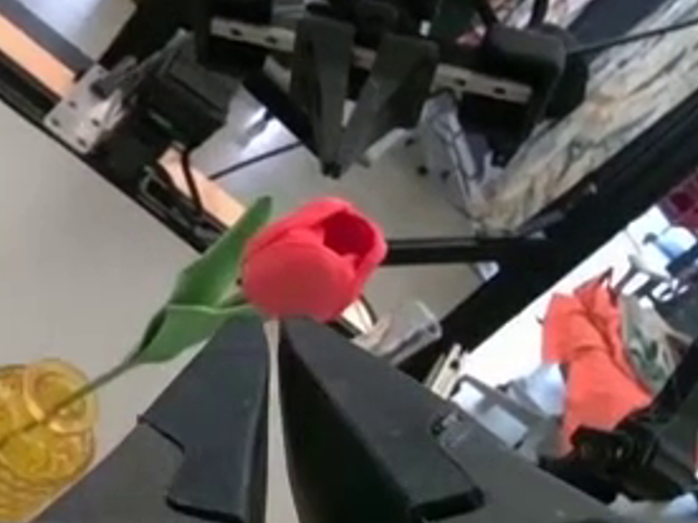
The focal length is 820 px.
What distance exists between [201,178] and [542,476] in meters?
0.839

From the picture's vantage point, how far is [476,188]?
4.431 m

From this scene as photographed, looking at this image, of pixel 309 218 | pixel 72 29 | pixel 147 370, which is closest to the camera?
pixel 309 218

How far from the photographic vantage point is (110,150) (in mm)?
752

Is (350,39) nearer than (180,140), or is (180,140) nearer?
(350,39)

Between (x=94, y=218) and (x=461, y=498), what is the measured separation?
683 mm

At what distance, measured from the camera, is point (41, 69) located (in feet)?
2.600

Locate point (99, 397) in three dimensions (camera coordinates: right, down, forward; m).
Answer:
(-0.176, 0.097, 0.564)

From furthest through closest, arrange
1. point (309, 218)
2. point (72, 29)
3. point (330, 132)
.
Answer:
1. point (72, 29)
2. point (330, 132)
3. point (309, 218)

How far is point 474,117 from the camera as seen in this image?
0.457 m

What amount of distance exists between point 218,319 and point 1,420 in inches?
6.38

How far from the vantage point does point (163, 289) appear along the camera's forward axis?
71.1 cm

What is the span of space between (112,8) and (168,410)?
3.461m

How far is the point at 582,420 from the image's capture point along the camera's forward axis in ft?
8.799

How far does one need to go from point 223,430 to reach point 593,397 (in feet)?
9.071

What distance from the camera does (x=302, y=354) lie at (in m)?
0.094

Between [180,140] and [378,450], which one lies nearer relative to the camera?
[378,450]

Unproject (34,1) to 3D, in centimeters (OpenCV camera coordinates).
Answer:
(-113.0, -94.3, 277.5)

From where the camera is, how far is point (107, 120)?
78.0 cm

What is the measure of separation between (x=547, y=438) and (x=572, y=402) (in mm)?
288

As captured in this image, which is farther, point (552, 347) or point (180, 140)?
point (552, 347)

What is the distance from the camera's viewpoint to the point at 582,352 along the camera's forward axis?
2864 millimetres

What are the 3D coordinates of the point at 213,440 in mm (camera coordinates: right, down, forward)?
(-12, 16, 71)
